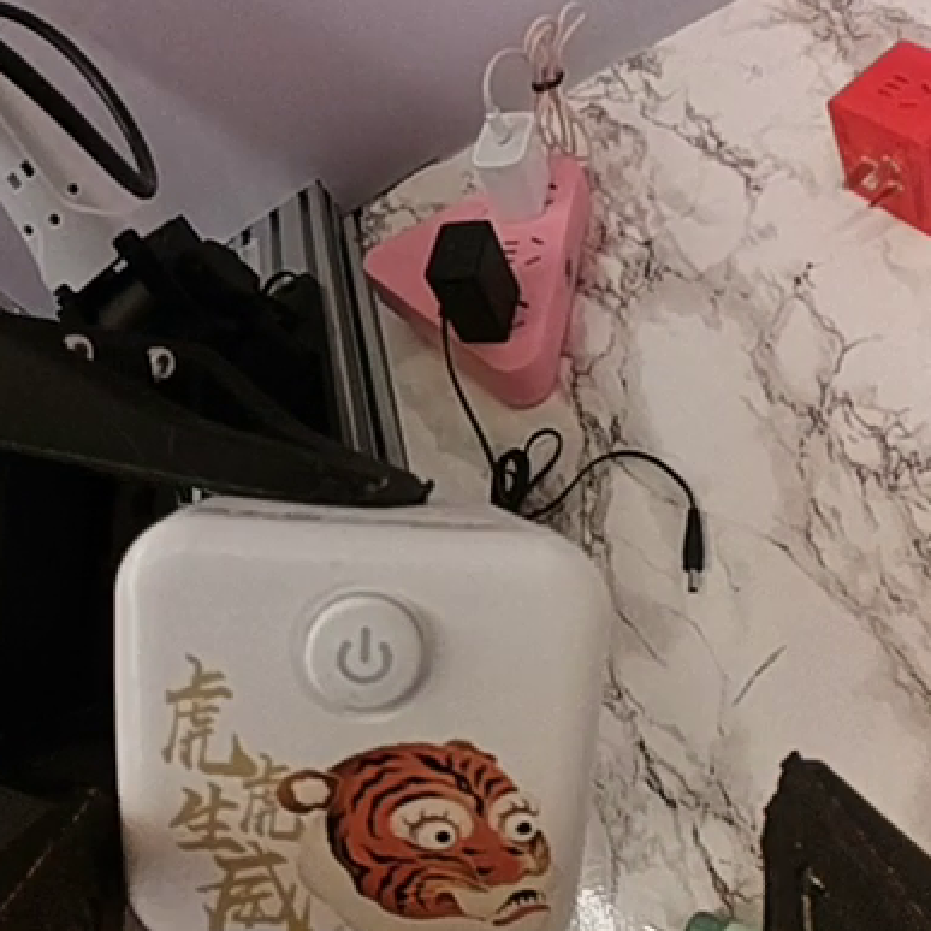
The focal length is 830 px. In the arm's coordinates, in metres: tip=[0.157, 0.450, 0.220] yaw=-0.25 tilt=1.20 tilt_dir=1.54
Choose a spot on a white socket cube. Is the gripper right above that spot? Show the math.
White socket cube: pixel (362, 737)
Spot straight below the gripper: (434, 839)
Error right in the picture ≈ 0.001 m
Error up in the picture ≈ 0.008 m
Picture right, in the arm's axes = (cos(yaw), sin(yaw)) = (cos(-0.25), sin(-0.25)) = (0.969, -0.247)
Picture up, in the arm's axes = (-sin(yaw), cos(yaw)) = (0.247, 0.969)
Move = error right · picture right + error up · picture up = 0.001 · (0.969, -0.247) + 0.008 · (0.247, 0.969) = (0.003, 0.008) m
New position = tip + move = (0.157, 0.450) + (0.003, 0.008) = (0.160, 0.458) m
Length of the move = √(0.003² + 0.008²) = 0.009 m
Lined up (within 0.02 m)? 0.009 < 0.02, so yes
